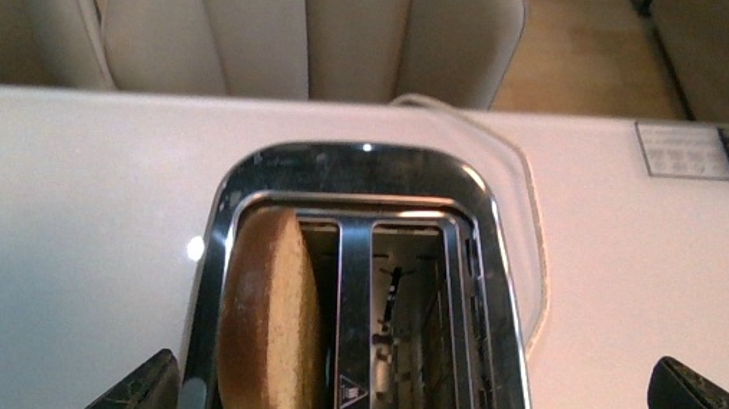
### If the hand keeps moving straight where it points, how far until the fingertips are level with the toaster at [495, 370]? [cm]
Around 11.9 cm to go.

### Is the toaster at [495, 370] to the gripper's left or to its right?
I'm going with right.

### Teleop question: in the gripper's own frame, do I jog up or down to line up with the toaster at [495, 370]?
Go down.

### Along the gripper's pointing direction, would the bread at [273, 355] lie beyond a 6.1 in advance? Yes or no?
No

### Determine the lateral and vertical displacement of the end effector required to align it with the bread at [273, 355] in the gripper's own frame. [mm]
The gripper should go 44 mm to the left and 77 mm down.

